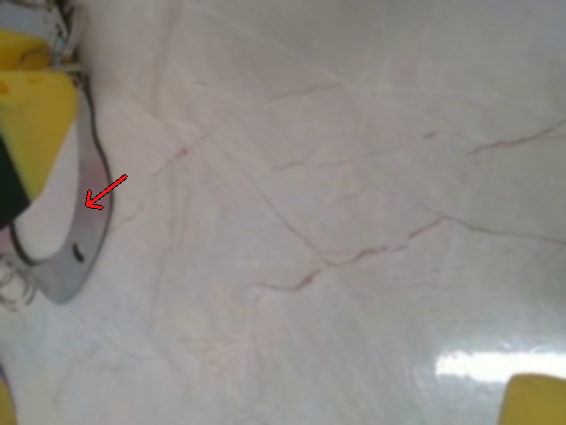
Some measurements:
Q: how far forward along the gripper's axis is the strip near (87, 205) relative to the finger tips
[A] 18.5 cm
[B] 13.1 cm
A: [B]
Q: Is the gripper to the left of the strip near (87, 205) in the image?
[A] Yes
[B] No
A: [B]
